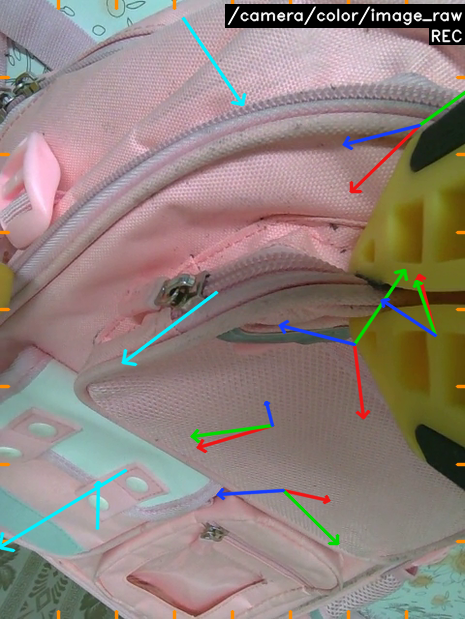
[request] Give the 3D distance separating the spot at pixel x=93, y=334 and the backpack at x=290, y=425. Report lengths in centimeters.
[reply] Approximately 9 centimetres.
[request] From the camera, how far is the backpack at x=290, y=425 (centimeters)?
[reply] 15 centimetres, roughly.
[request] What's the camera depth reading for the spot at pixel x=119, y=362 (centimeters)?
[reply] Roughly 12 centimetres.
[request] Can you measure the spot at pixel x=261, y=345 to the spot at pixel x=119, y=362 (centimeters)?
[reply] About 5 centimetres, straight-line.
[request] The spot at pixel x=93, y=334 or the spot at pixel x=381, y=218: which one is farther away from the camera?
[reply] The spot at pixel x=93, y=334 is more distant.
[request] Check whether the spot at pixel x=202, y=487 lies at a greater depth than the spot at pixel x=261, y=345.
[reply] yes
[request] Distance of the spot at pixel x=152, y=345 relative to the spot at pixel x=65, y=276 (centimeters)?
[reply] I get 5 centimetres.
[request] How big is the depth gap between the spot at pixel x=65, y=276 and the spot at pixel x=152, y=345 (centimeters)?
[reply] 2 centimetres.
